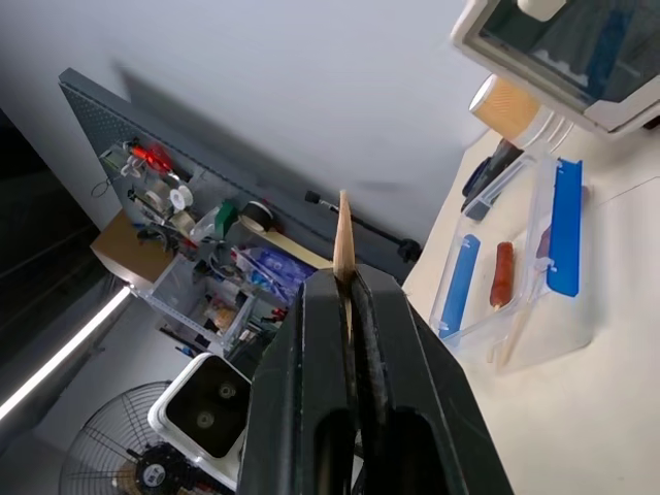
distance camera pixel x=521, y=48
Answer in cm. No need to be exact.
34
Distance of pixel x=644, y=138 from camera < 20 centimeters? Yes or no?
no
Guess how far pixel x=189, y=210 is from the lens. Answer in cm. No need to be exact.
146
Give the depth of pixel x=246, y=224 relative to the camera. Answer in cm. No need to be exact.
121
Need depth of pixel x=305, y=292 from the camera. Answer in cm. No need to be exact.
8
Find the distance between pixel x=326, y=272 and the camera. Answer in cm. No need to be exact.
9
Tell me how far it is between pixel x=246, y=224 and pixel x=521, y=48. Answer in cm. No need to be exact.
97
